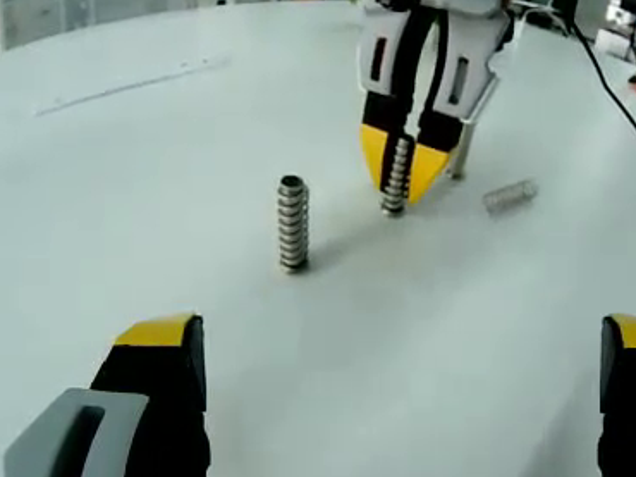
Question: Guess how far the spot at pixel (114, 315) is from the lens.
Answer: 17.3 cm

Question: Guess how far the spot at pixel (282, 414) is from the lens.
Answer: 14.5 cm

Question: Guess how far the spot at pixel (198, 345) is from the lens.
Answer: 10.8 cm

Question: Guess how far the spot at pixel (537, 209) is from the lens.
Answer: 25.0 cm

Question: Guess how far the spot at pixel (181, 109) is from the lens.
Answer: 35.6 cm

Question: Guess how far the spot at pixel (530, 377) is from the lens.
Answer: 15.0 cm

